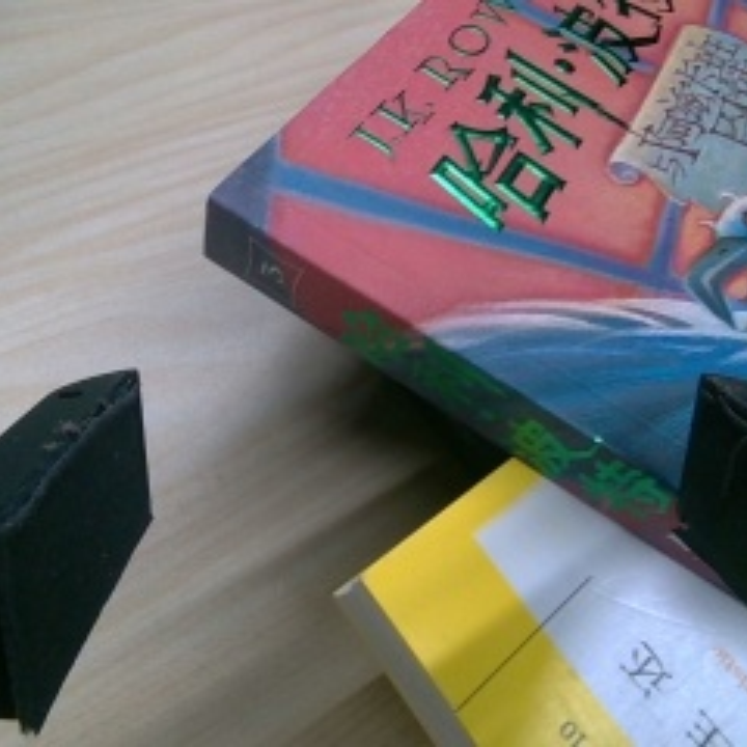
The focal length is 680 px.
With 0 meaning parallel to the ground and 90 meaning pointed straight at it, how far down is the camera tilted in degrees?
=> approx. 56 degrees
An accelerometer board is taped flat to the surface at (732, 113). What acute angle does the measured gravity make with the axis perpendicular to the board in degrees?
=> approx. 4 degrees
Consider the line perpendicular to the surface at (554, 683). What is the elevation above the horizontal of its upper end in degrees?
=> approx. 88 degrees
